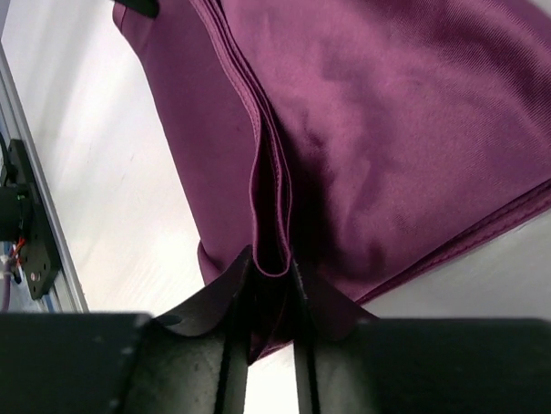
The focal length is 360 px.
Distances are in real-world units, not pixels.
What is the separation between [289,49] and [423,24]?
0.06 meters

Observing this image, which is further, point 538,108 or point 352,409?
point 538,108

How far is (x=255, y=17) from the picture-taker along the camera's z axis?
0.18 m

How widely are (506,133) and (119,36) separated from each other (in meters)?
0.29

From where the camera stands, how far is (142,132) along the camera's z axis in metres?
0.26

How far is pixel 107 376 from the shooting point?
1.18 inches

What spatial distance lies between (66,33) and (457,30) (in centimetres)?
38.3

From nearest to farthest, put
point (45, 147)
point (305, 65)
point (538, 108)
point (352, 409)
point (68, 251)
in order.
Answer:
point (352, 409) < point (538, 108) < point (305, 65) < point (68, 251) < point (45, 147)

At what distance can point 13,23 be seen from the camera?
0.48 m

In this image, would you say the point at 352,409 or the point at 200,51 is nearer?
the point at 352,409

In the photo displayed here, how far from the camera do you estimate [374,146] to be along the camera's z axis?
136mm

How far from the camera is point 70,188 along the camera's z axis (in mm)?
348

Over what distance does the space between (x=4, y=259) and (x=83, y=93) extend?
264 millimetres

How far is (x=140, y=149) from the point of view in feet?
0.87

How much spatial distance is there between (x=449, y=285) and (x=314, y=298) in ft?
0.22

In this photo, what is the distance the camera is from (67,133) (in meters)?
0.35

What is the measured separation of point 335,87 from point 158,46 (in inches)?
5.80

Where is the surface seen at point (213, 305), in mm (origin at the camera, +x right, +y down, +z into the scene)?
(-15, 24, 86)

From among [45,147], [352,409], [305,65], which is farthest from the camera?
[45,147]

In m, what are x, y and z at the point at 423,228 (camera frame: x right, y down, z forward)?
(0.052, 0.007, 0.124)

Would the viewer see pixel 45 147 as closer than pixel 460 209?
No

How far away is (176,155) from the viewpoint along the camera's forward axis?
22.2 cm

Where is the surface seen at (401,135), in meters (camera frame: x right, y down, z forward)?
(0.045, -0.026, 0.129)
